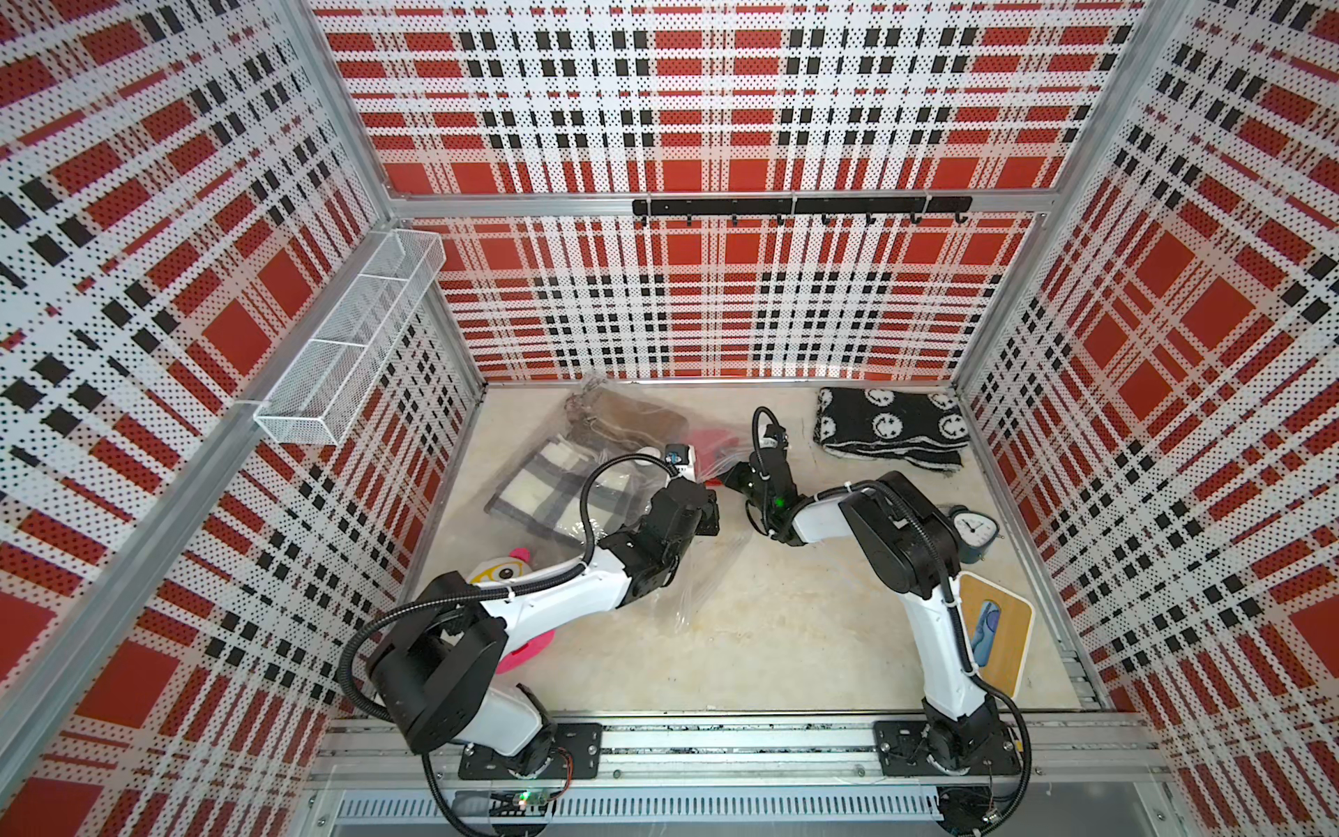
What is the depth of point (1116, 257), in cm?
81.4
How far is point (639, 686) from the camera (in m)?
0.813
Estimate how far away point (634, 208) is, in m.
0.899
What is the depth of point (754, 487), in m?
0.853
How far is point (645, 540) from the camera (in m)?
0.665
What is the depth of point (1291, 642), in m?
0.579
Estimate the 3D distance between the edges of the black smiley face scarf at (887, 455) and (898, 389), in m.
0.165
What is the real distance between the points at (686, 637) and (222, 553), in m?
0.634
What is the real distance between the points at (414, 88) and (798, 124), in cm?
60.1
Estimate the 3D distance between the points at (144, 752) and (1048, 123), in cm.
144.2
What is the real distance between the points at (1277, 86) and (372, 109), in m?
1.208
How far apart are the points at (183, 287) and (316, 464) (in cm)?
28.6
